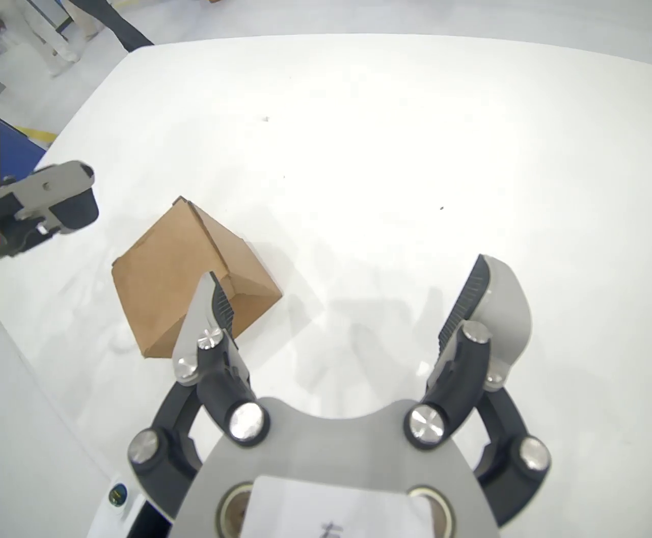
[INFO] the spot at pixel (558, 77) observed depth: 0.249 metres.
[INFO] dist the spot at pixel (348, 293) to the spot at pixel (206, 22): 3.141 metres.
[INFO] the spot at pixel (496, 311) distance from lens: 0.073 metres.
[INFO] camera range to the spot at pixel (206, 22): 2.109 metres.
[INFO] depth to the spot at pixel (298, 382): 0.198 metres.
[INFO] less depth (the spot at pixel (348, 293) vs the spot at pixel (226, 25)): The spot at pixel (348, 293).
